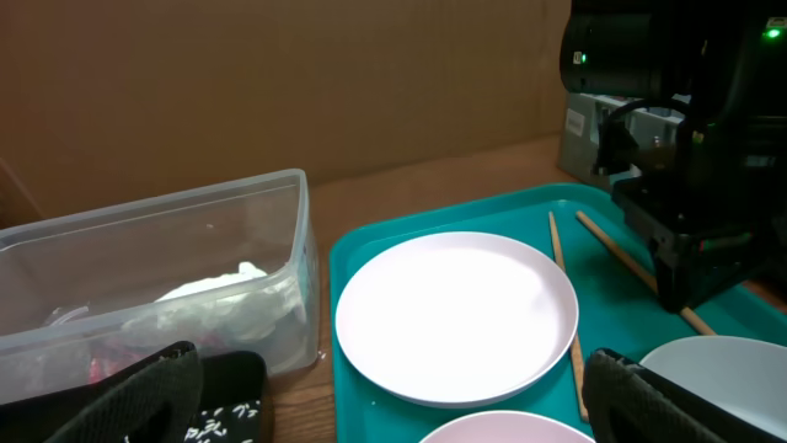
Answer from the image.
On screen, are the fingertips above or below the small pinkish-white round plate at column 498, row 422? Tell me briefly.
The fingertips appear above the small pinkish-white round plate at column 498, row 422 in the image.
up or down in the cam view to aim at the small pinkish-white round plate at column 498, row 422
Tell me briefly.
Down, as the camera sees it.
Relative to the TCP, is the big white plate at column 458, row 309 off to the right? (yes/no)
Yes
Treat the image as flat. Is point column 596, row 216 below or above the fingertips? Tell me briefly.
Point column 596, row 216 appears above the fingertips in the image.
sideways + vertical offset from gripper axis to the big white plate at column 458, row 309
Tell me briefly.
Shift 53 millimetres to the right and 138 millimetres down.
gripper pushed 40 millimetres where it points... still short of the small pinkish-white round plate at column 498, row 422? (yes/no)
Yes
